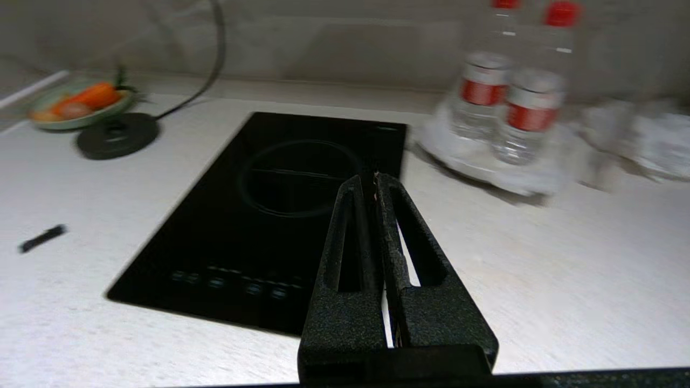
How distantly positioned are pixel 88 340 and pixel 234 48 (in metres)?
0.553

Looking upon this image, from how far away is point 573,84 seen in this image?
608mm

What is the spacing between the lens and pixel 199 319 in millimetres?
368

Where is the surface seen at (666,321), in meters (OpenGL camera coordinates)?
(0.330, -0.130, -0.354)

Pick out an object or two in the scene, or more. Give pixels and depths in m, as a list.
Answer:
- hob (269, 215): 0.474 m

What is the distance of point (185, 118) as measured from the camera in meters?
0.686

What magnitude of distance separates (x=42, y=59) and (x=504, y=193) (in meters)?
0.957

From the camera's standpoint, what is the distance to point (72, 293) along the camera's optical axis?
15.61 inches

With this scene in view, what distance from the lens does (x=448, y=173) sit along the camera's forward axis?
538 mm

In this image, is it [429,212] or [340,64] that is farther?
[340,64]

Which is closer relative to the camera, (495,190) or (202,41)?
(495,190)

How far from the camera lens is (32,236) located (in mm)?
464

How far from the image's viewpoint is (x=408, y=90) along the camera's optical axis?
2.224 ft

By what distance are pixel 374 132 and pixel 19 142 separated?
2.141 ft

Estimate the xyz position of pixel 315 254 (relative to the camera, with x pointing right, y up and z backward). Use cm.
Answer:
(-3.7, -7.2, -42.2)

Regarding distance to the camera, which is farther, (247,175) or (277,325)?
(247,175)

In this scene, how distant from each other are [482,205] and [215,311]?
368mm

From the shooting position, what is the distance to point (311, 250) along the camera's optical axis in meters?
0.427
